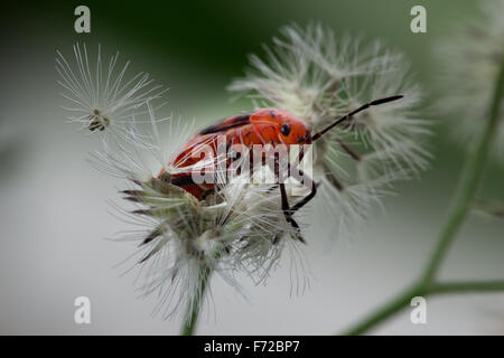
(1) What is the length of the fluffy white weed flower seen at (195, 222) at its widest or tallest, whichever is longer (cm)? Return JSON.
Solution: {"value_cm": 1.5}
(2) How far away from the viewer does the red bug seen at (251, 135) sit (cm)? Return JSON.
Solution: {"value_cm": 6.8}
(3) Work out how far the red bug seen at (251, 135) is from the fluffy white weed flower seen at (195, 222). In cm, please. Return JSON.
Solution: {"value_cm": 0.6}
(4) Actual length of the red bug seen at (251, 135), please. In cm, please. Return JSON.
Solution: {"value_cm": 1.6}
